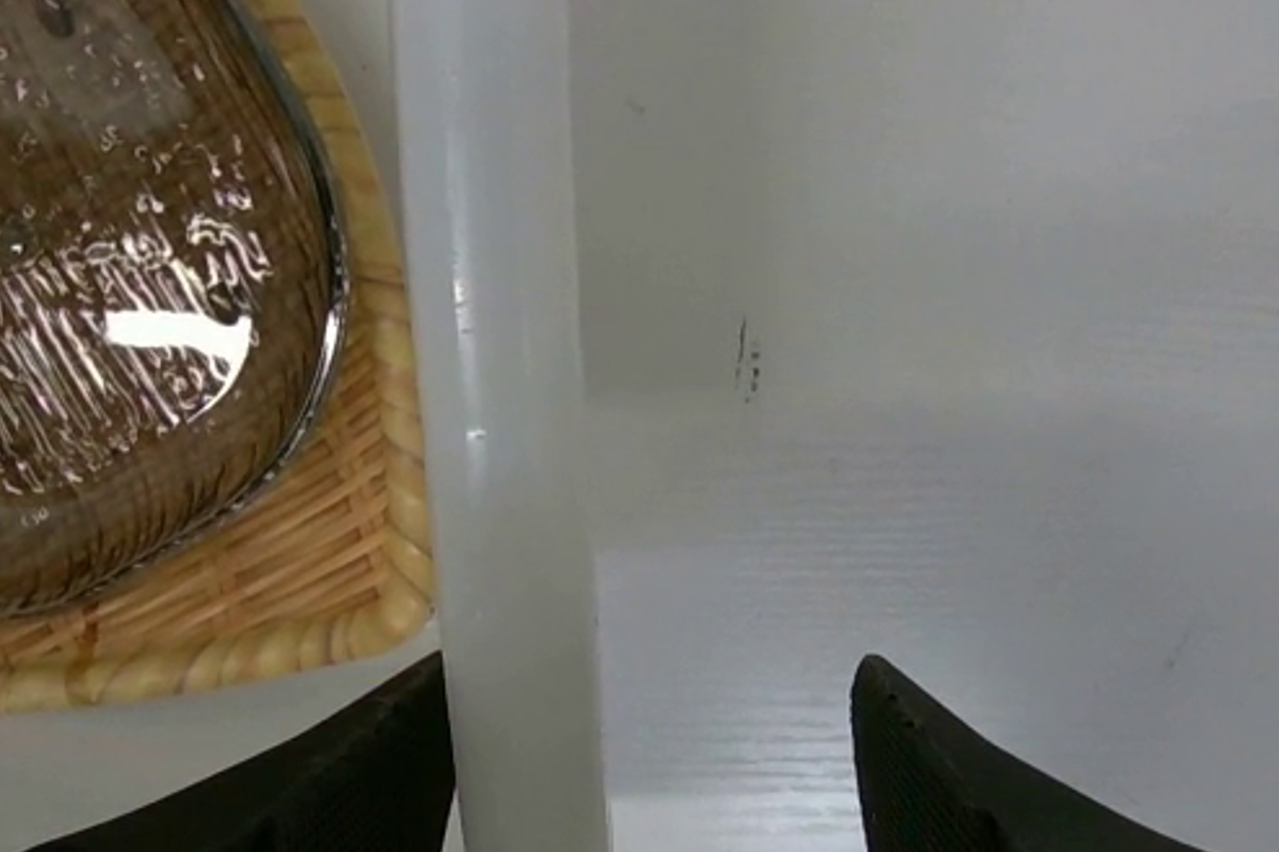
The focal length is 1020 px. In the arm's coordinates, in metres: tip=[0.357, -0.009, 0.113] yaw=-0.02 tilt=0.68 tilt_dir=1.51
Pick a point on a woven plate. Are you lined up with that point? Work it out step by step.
Woven plate: pixel (319, 578)
Where the gripper would land, going straight down: (662, 545)
Gap right in the image ≈ -0.081 m
Gap up in the image ≈ -0.006 m
Image right, in the arm's axes = (cos(yaw), sin(yaw)) = (cos(-0.02), sin(-0.02)) = (1.000, -0.020)
Image up, in the arm's axes = (-sin(yaw), cos(yaw)) = (0.020, 1.000)
Move = gap right * image right + gap up * image up = -0.081 * (1.000, -0.020) + (-0.006) * (0.020, 1.000) = (-0.081, -0.004) m
Goal = tip + move = (0.357, -0.009) + (-0.081, -0.004) = (0.276, -0.013) m
Length of the move = sqrt((-0.081)^2 + (-0.004)^2) = 0.081 m
Lined up (within 0.02 m)? 0.081 >= 0.02, so no
